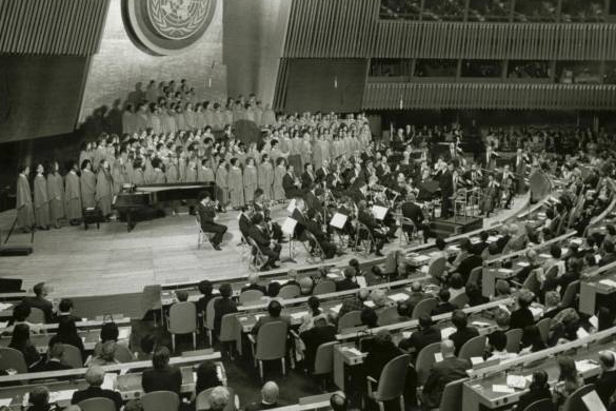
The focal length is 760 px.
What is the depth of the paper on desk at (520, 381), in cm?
687.5
